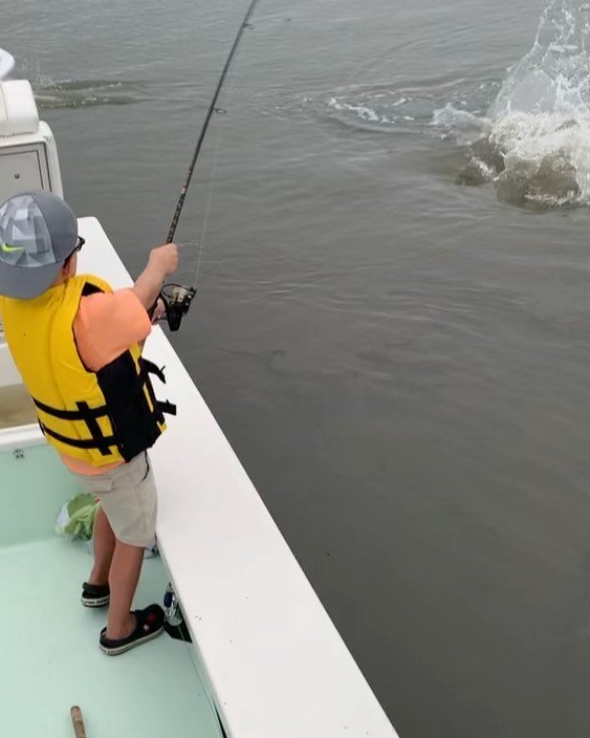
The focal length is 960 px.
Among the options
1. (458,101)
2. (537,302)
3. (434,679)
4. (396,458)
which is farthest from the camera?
(458,101)

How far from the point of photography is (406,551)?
3.46 meters

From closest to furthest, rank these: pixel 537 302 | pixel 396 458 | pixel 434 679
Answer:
pixel 434 679
pixel 396 458
pixel 537 302

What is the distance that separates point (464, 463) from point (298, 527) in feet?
2.45

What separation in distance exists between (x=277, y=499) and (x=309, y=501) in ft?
0.44

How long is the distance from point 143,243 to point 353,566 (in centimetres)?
306

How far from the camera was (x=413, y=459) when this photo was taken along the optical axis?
3898mm

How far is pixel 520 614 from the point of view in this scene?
10.4 feet

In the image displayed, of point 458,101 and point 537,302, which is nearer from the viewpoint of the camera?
point 537,302

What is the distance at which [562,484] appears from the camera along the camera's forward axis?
3.73m

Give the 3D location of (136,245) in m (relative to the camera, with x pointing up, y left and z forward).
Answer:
(0.75, 0.96, 5.83)

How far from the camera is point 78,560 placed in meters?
2.76

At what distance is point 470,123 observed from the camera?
7289 millimetres

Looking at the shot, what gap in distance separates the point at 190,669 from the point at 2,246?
1151 millimetres

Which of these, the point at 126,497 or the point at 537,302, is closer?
the point at 126,497

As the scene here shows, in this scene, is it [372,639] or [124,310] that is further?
[372,639]

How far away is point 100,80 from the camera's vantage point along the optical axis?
846 cm

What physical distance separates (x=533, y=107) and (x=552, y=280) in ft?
8.53

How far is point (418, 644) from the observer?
3113 millimetres

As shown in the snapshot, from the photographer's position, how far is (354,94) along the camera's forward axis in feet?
25.7

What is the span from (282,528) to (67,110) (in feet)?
17.6

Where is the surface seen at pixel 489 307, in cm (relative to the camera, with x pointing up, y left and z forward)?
(31, -100, 492)

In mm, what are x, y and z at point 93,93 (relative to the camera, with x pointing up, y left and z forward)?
(2332, 1708, 8194)
